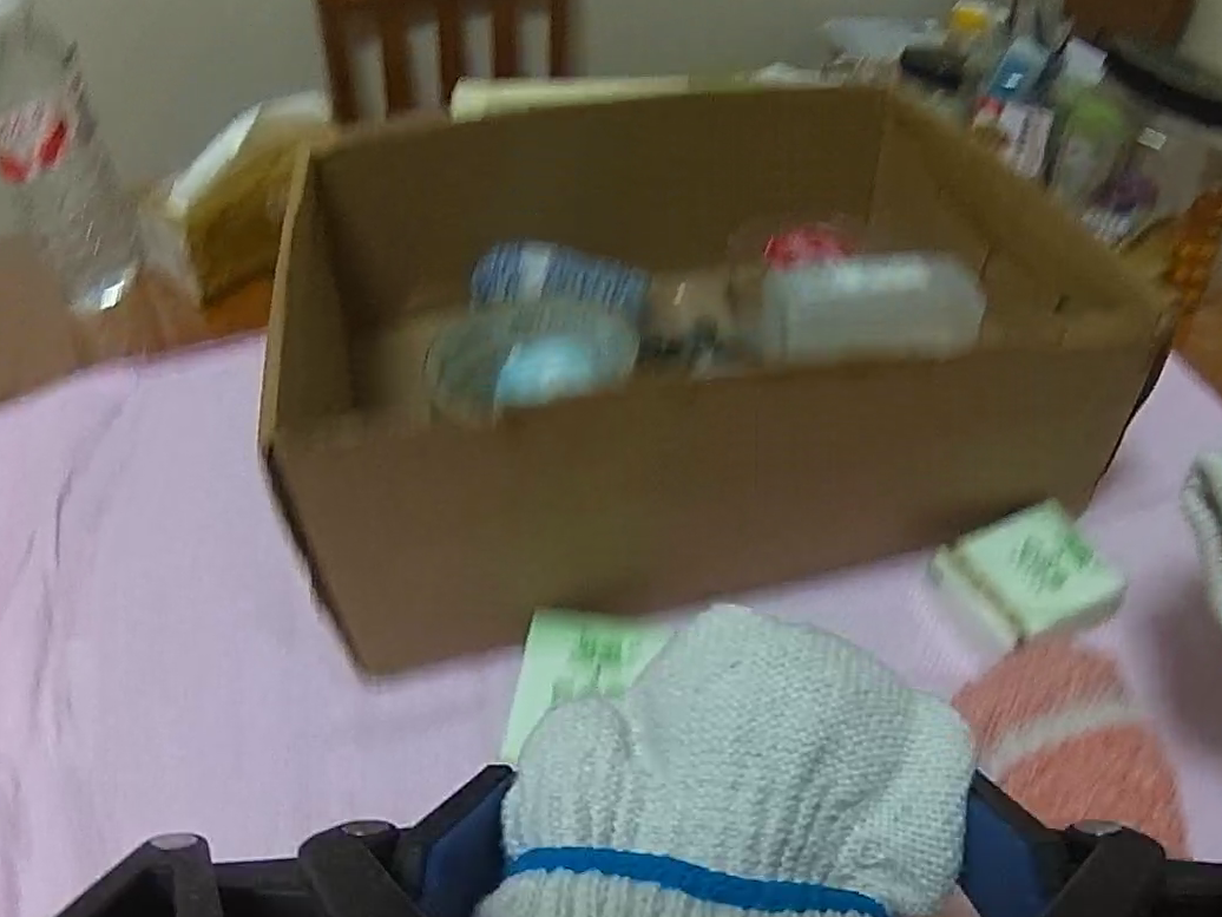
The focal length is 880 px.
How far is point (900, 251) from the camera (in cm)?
41.6
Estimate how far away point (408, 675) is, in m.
0.268
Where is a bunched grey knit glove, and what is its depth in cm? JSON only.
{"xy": [734, 785], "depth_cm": 12.0}
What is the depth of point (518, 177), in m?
0.356
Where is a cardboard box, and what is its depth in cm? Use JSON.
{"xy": [698, 443], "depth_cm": 22.9}
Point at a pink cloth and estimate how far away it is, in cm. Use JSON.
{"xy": [38, 608], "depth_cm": 26.7}
